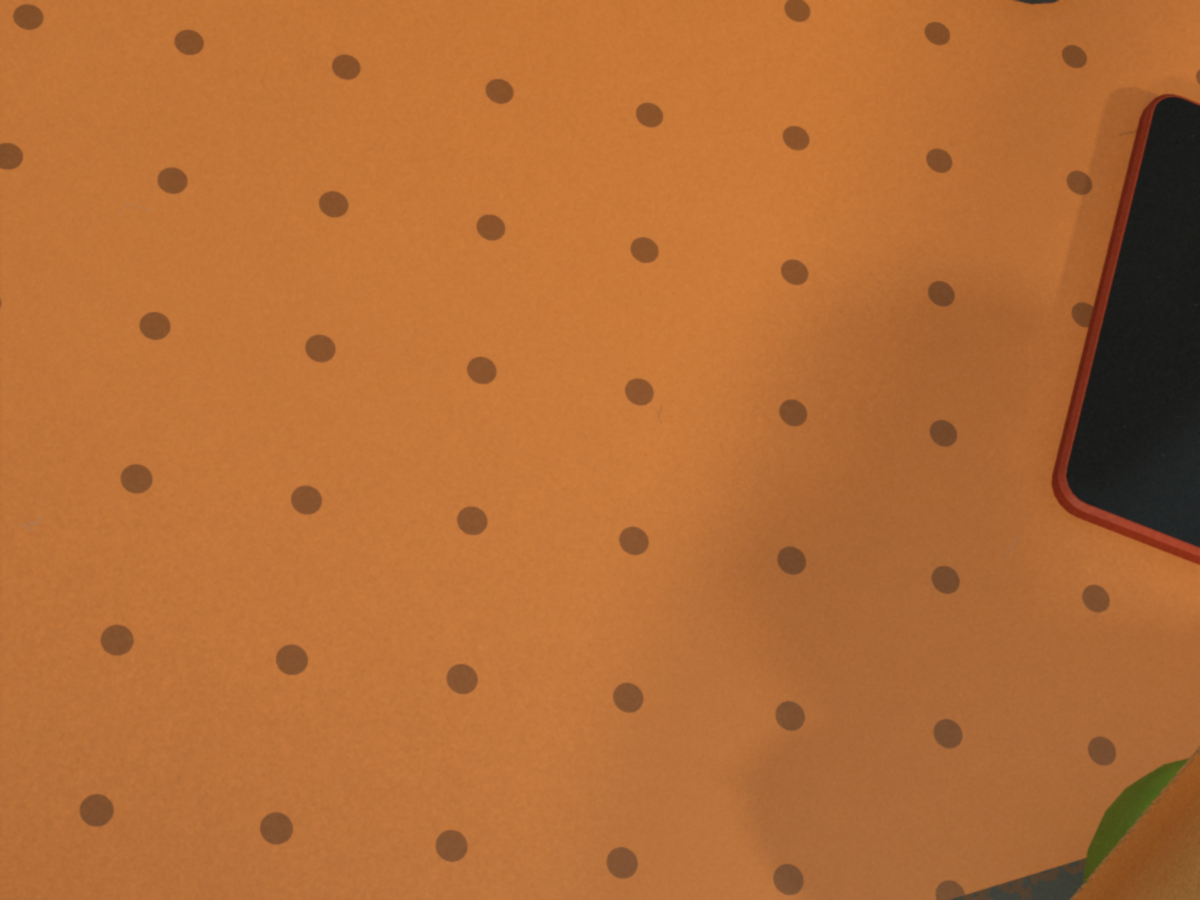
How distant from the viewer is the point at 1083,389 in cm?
80.0

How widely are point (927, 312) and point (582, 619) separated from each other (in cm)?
15.4

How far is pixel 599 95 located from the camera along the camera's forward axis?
2.658ft

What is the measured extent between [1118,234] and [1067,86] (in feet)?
0.19

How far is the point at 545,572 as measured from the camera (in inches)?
29.29

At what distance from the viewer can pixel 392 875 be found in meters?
0.70

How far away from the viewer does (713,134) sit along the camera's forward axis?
81.4cm

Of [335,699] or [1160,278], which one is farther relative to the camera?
[1160,278]

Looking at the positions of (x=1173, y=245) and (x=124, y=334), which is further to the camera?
(x=1173, y=245)

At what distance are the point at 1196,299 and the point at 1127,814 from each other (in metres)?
0.19

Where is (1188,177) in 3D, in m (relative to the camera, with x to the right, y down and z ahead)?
(0.189, -0.087, 0.840)

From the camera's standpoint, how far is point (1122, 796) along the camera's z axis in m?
0.72

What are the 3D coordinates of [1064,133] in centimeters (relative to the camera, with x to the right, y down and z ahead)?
(15.0, -10.2, 84.5)

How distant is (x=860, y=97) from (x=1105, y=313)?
0.10 meters

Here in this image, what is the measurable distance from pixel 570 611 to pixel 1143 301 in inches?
8.45

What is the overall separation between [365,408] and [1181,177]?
0.28m

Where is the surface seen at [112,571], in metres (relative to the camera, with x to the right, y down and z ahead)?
(-0.133, 0.033, 0.714)

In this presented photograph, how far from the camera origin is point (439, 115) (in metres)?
0.79

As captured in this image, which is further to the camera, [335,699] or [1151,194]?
[1151,194]

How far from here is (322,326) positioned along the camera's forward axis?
75.8 cm

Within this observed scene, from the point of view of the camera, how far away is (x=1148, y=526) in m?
0.79
